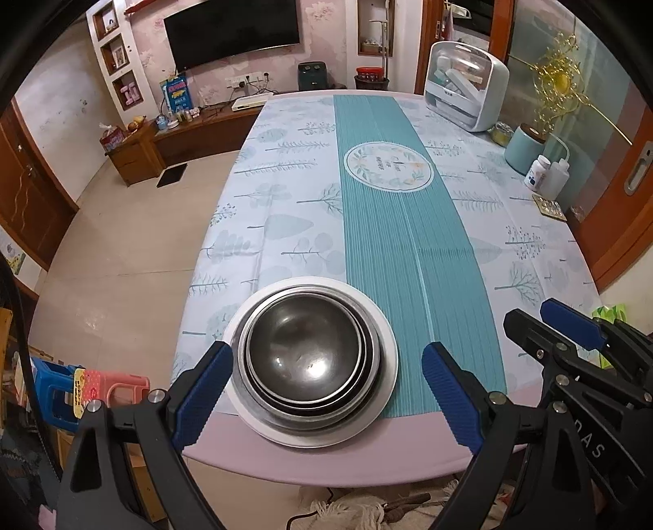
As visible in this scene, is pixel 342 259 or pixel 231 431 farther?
pixel 342 259

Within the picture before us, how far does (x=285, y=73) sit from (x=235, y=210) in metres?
1.956

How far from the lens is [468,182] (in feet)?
1.587

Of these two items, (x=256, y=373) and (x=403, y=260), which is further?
(x=403, y=260)

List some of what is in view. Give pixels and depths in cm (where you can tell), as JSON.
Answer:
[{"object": "squeeze bottle", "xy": [557, 175]}, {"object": "dark steel bowl", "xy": [306, 347], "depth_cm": 23.8}, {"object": "table", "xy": [531, 245], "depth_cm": 39.0}, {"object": "blister pack", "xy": [549, 208]}, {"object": "white pill bottle", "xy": [537, 173]}, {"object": "pale blue tablecloth", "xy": [278, 228], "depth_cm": 42.7}]

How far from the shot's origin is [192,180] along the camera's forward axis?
173.0 cm

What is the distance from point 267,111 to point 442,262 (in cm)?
74.6

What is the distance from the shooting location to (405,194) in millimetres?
461

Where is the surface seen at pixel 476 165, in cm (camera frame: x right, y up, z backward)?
(39.6, 29.0, -52.2)

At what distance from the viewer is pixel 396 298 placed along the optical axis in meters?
0.351

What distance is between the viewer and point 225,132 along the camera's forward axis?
1710 mm

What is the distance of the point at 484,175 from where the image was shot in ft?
1.647

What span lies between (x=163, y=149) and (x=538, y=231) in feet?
8.564

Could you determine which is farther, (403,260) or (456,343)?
(403,260)

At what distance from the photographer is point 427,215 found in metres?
0.431

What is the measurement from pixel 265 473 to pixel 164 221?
1.798 meters

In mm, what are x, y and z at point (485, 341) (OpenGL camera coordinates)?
(235, -95, -307)

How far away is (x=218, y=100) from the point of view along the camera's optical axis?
68.63 inches
